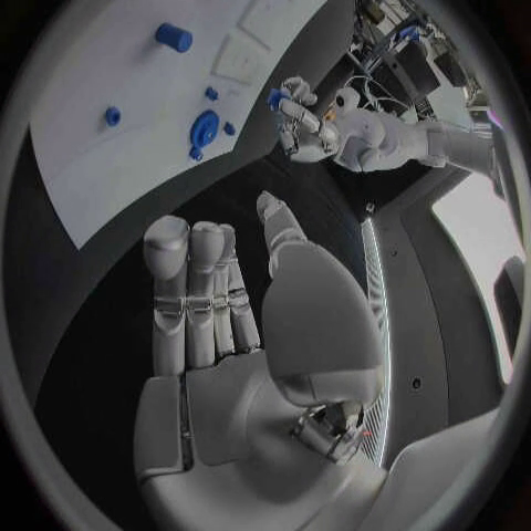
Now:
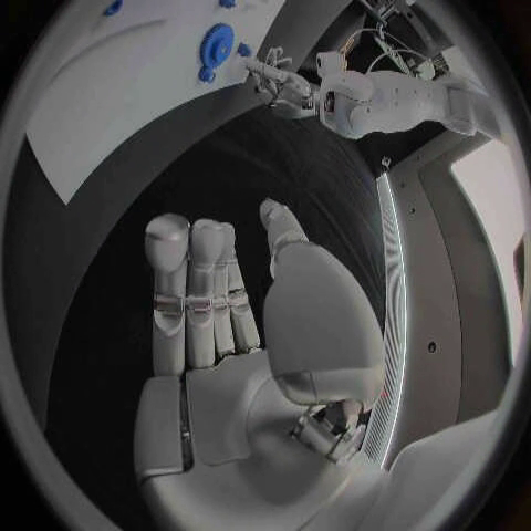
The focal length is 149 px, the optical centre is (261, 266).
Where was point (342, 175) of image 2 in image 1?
[326, 223]
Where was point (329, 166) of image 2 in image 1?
[313, 216]
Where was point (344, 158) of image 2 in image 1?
[329, 207]
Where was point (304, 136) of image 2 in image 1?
[292, 187]
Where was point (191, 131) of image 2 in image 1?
[183, 193]
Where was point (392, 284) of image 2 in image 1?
[375, 326]
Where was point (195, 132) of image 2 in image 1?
[186, 193]
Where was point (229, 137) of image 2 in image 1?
[220, 187]
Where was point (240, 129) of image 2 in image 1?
[231, 180]
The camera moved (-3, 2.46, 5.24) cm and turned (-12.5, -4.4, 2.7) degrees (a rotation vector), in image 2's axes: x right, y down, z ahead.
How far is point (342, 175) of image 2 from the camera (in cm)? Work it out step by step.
Same point in image 1: (326, 223)
Lens distortion: too large to triangulate
Depth ≈ 126.7 cm
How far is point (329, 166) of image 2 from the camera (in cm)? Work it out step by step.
Same point in image 1: (313, 216)
Lens distortion: too large to triangulate
Depth ≈ 116.4 cm
